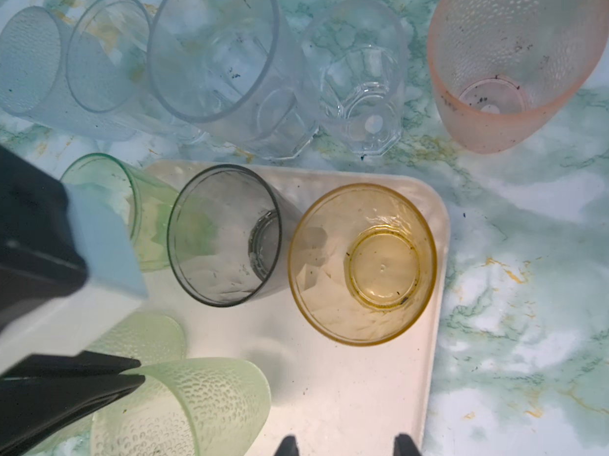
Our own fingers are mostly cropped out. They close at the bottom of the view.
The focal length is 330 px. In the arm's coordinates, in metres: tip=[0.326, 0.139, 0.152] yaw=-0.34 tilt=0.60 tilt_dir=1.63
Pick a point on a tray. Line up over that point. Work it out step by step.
Tray: at (349, 394)
Going straight down, the gripper lands at: (392, 359)
Gap right in the image: about -0.031 m
Gap up in the image: about -0.025 m
Image right, in the arm's axes = (cos(yaw), sin(yaw)) = (cos(-0.34), sin(-0.34)) = (0.943, -0.333)
Image up, in the arm's axes = (-sin(yaw), cos(yaw)) = (0.333, 0.943)
Move = gap right * image right + gap up * image up = -0.031 * (0.943, -0.333) + (-0.025) * (0.333, 0.943) = (-0.038, -0.013) m
Target = tip + move = (0.326, 0.139) + (-0.038, -0.013) = (0.288, 0.126) m
Distance to move = sqrt((-0.038)^2 + (-0.013)^2) = 0.040 m
Lined up before the move (within 0.02 m)? 0.040 >= 0.02, so no
